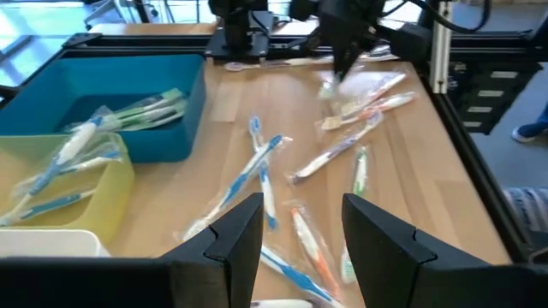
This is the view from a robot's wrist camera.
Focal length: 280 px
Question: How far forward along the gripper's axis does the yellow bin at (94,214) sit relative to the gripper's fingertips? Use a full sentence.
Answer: The forward offset of the yellow bin at (94,214) from the gripper's fingertips along the gripper's axis is 14.3 centimetres.

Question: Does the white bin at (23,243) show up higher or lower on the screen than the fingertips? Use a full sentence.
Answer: In the camera image, the white bin at (23,243) appears lower than the fingertips.

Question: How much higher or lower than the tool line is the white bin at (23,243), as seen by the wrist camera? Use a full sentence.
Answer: Looking through the wrist camera, the vertical separation between the gripper's forward line and the white bin at (23,243) is 10.5 centimetres down.

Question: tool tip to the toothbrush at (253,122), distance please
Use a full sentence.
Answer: The distance separating the toothbrush at (253,122) from the fingertips is 32.2 centimetres.

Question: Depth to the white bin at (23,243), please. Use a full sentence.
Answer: The camera is separated from the white bin at (23,243) by 25.1 centimetres.

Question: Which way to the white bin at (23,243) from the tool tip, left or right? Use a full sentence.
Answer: To grasp the white bin at (23,243), the jaws have to slide left.

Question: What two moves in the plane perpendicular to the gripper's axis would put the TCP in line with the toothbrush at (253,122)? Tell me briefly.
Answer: Shift 4.5 centimetres left and 4.0 centimetres down.

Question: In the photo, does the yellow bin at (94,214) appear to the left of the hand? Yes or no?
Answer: yes

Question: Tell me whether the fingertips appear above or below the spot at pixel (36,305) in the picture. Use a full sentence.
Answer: The fingertips appear above the spot at pixel (36,305) in the picture.

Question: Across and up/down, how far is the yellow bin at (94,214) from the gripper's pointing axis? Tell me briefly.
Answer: It's 19.4 centimetres left and 9.4 centimetres down.

